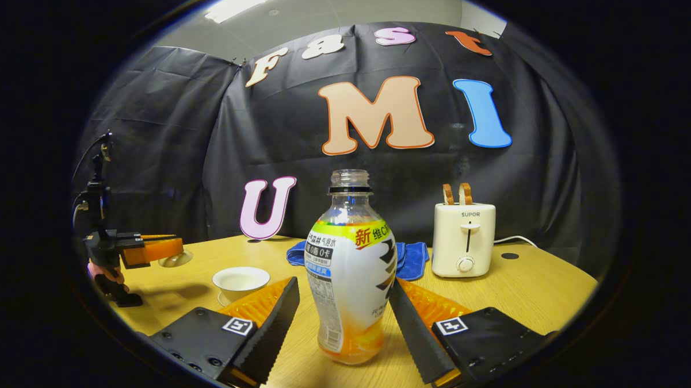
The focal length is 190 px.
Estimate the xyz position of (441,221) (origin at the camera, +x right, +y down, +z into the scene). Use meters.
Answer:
(0.190, 0.061, 0.328)

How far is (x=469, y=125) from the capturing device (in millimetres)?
465

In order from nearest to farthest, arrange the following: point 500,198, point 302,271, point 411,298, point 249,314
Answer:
point 249,314
point 411,298
point 302,271
point 500,198

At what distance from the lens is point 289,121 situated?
0.70 m

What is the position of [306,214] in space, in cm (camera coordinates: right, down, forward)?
(-15.7, 9.1, 72.0)

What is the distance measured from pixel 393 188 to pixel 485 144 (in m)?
0.36

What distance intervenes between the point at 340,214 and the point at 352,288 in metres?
0.05

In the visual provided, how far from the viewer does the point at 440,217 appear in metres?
0.33

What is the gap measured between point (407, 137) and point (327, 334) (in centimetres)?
58.1

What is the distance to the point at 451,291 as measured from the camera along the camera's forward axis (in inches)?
9.76

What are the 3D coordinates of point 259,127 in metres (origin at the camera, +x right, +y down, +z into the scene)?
(-0.425, -0.379, 0.792)

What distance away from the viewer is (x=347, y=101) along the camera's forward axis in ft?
1.86

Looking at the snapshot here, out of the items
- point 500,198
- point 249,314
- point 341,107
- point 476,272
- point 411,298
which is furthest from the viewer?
point 341,107

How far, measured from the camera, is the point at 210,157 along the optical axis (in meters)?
0.83

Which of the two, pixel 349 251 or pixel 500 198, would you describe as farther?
pixel 500 198

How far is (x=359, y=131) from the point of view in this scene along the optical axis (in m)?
0.57

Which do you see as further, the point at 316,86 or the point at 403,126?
the point at 316,86

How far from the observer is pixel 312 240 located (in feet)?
0.34

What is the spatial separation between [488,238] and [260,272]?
1.361ft

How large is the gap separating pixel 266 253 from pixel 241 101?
0.96 meters

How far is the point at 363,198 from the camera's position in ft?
0.37

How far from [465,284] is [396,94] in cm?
63.9
